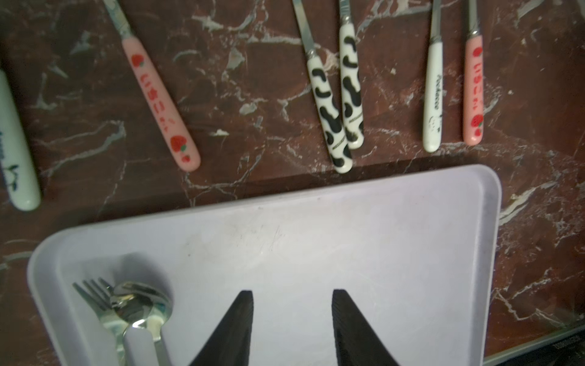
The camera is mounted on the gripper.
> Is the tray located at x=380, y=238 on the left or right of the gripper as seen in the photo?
right
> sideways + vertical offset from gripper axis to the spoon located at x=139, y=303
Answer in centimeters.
left 10.8, down 4.9
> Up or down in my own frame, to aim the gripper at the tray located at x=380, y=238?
down
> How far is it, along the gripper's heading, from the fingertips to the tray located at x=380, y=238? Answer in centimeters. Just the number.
8.6
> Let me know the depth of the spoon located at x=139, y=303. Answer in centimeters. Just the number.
14.4
